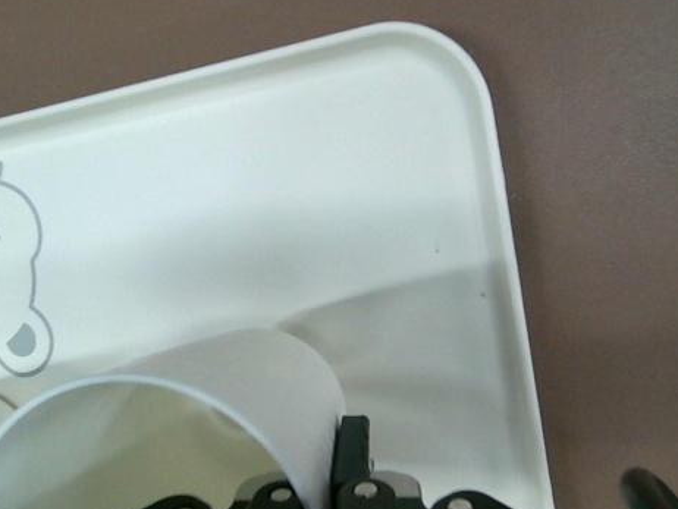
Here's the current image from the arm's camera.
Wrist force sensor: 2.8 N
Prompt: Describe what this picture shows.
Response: A black gripper is at the side of a white cup over a white tray with a grey cartoon outline on it, all on a brown surface.

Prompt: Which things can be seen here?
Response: A white tray with a grey printed drawing, a white cup, parts of a black gripper, a dark object at the right edge and a brown surface.

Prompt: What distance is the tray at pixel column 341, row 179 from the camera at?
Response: 20.1 cm

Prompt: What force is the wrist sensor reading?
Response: 2.8 N

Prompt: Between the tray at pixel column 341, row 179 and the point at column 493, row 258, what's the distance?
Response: 6.0 cm

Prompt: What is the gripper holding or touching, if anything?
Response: The gripper appears to be gripping the wall of a white cup.

